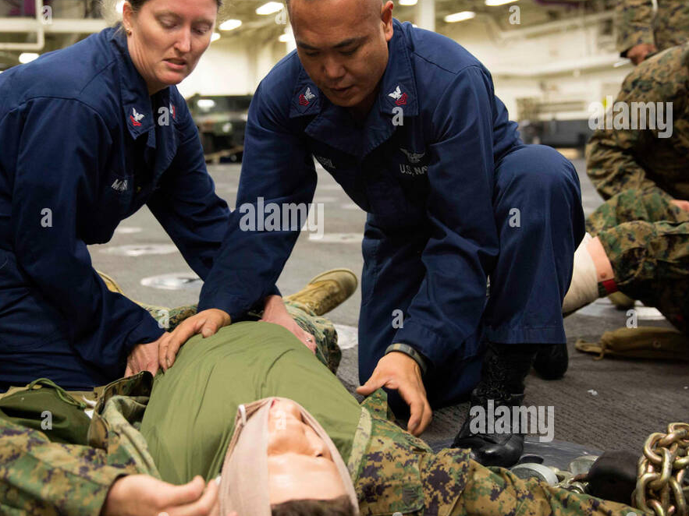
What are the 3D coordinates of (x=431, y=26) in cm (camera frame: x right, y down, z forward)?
(178, -476, 1596)

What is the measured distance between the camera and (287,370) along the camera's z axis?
1494mm

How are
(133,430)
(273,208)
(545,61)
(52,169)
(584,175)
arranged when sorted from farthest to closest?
(545,61) > (584,175) > (273,208) > (52,169) > (133,430)

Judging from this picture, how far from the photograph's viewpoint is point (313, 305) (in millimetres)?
2655

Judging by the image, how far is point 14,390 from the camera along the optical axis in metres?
1.57

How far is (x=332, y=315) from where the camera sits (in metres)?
3.37

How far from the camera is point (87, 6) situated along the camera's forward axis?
40.4 feet

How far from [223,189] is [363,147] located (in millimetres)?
7953

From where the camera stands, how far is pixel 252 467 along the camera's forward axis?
3.90 ft

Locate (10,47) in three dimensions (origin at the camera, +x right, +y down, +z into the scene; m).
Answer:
(-5.40, -3.41, 12.06)

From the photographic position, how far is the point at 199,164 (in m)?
2.26

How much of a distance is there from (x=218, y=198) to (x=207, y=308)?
53 centimetres

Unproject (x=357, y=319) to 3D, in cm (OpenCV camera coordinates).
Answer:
(5, 26, 323)

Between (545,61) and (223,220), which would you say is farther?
(545,61)

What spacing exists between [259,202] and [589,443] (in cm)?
103

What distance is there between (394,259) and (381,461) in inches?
39.9

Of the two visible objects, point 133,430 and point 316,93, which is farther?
point 316,93

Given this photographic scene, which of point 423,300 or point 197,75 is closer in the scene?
point 423,300

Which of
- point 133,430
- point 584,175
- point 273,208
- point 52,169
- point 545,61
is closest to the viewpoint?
point 133,430

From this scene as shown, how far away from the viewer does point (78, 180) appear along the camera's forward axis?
1736mm

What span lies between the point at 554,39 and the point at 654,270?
70.1ft

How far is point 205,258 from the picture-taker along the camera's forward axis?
2294 mm

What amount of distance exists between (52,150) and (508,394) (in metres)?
1.21
